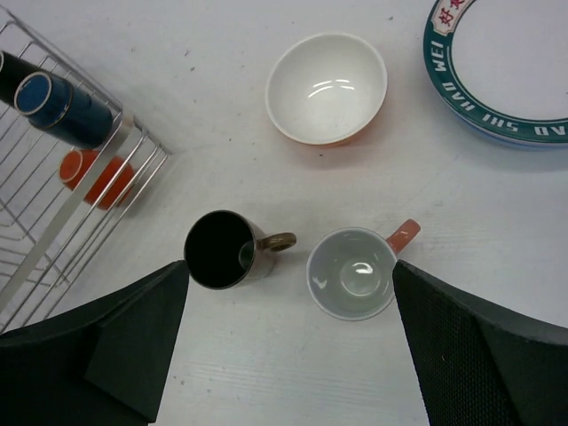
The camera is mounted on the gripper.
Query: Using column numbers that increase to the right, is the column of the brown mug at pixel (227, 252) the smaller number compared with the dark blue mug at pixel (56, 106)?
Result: No.
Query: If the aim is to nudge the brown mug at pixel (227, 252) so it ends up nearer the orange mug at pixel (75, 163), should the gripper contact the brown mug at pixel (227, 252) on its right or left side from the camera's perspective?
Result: Right.
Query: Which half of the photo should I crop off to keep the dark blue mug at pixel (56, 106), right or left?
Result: Right.
